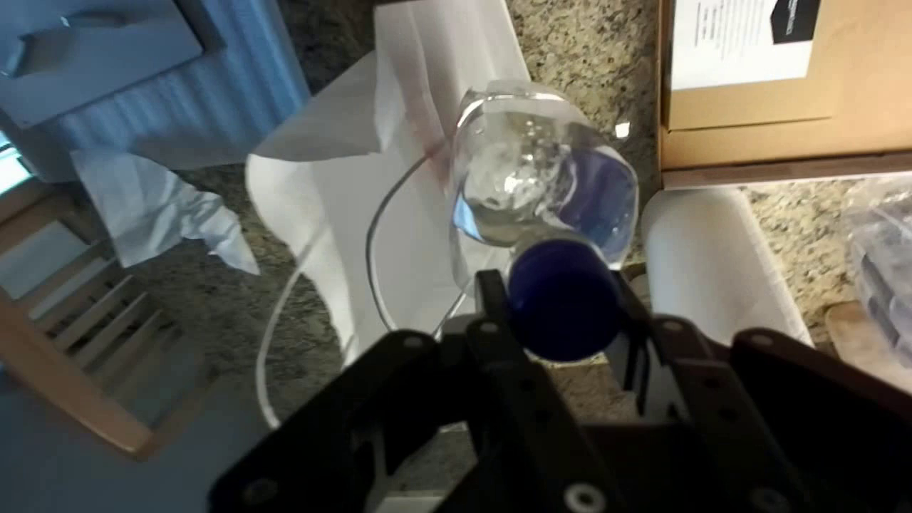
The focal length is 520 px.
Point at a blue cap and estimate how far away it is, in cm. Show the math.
Location: (563, 300)
Endpoints: (551, 240), (576, 361)
Span in the image = sqrt((576 - 551)^2 + (361 - 240)^2) = 124 px
True span: about 3.5 cm
Distance = focal length * true span / span in the image = 520 * 3.5 / 124 = 14.7 cm
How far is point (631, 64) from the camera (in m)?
0.575
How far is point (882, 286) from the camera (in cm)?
58.8
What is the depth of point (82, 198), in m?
0.702
